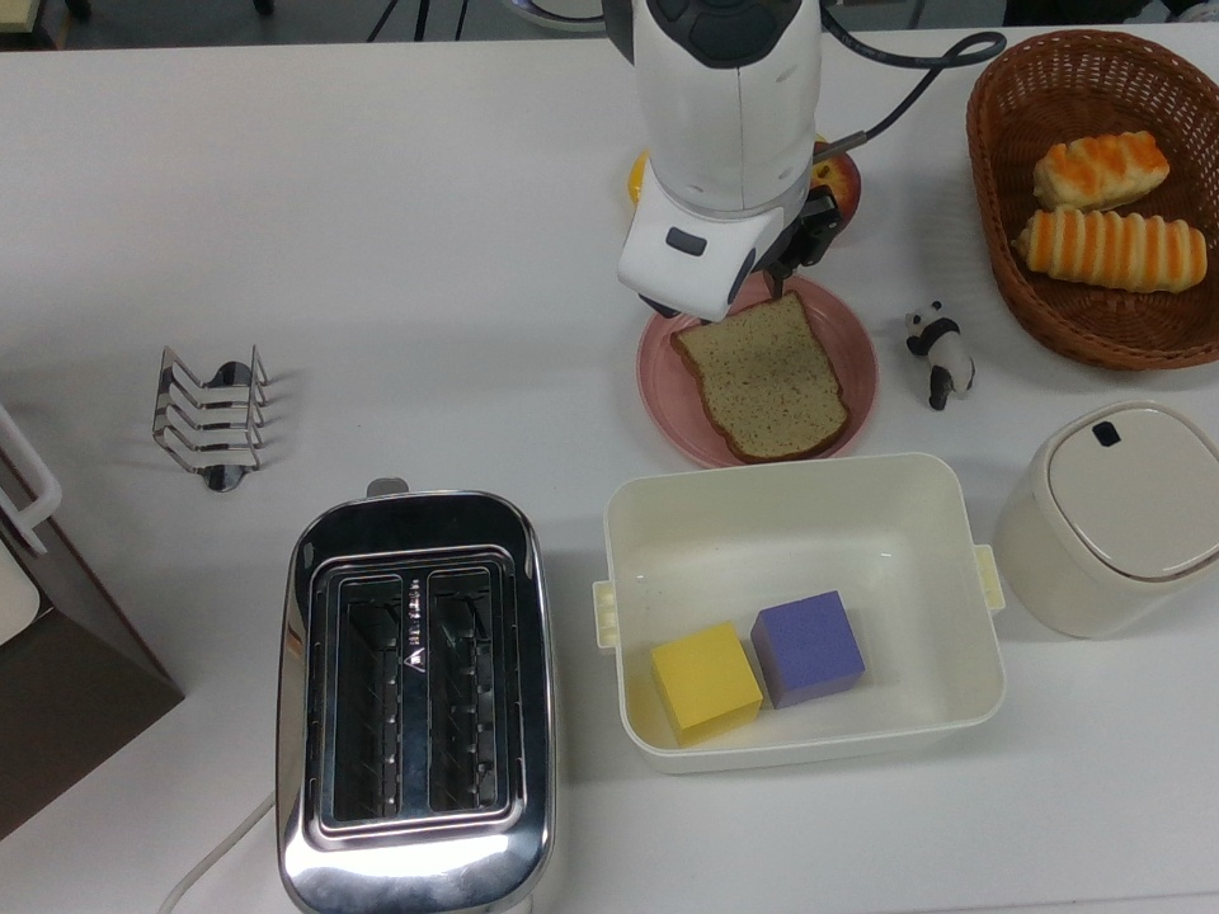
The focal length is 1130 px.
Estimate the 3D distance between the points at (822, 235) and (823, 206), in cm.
1.9
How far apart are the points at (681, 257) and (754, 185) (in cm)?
5.7
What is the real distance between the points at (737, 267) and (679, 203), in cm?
4.5
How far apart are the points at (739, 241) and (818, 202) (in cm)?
14.6
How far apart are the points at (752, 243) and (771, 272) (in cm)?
15.4
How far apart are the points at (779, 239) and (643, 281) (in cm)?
9.9
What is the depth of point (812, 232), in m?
0.73
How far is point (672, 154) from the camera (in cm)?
54.5
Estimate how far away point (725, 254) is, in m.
0.59
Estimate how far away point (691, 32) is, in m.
0.47
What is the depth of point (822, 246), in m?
0.74
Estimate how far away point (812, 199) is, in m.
0.72
